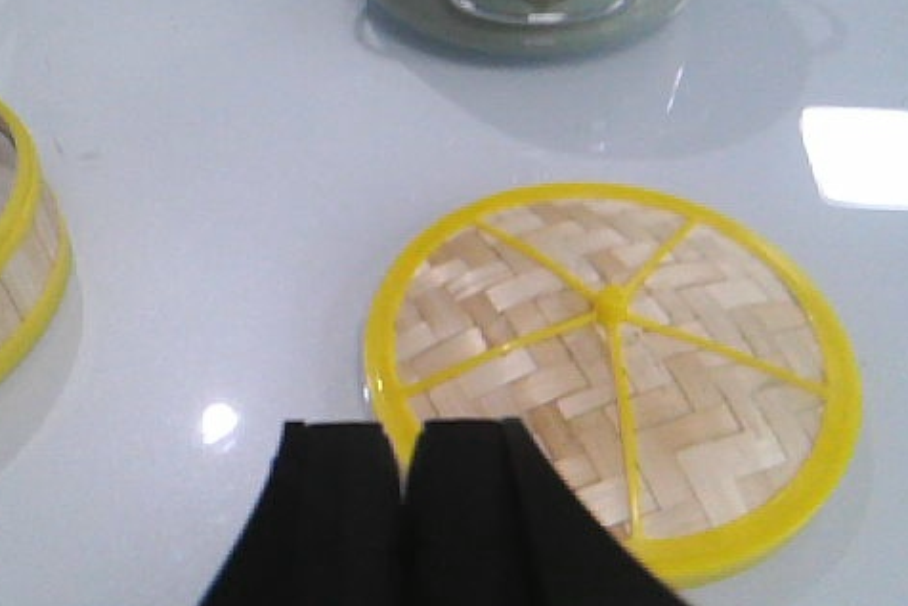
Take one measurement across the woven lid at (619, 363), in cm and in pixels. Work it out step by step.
True size ≈ 21.4 cm
Edges: (397, 262), (844, 466)
Size in the image = √((844 - 397)² + (466 - 262)²) = 491 px
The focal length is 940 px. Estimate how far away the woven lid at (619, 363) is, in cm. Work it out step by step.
Distance = focal length × true size / size in the image = 940 × 21.4 / 491 = 41.0 cm
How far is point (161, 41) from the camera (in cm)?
63.2
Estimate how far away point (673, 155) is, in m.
0.55
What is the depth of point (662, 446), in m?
0.38
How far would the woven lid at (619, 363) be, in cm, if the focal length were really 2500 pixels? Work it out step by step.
Distance = focal length × true size / size in the image = 2500 × 21.4 / 491 = 109.0 cm
